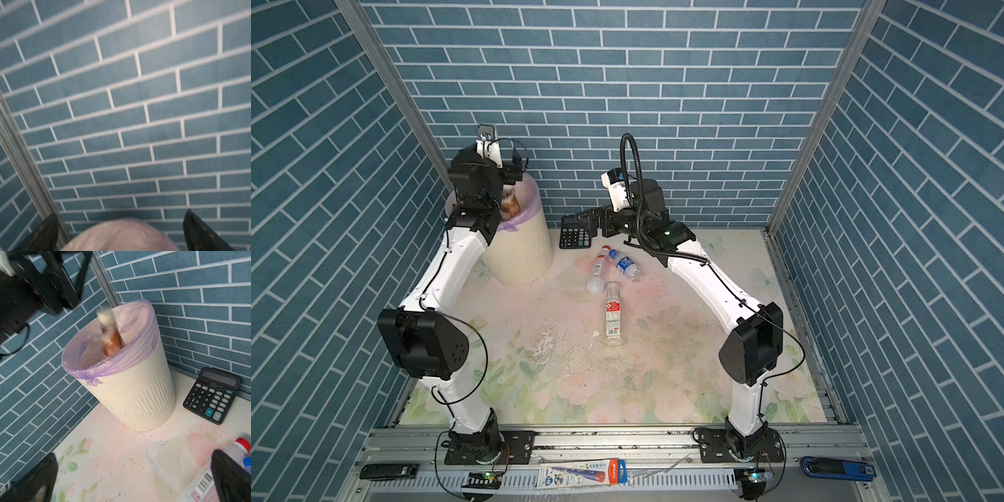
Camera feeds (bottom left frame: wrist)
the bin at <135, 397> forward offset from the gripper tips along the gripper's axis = 10 inches.
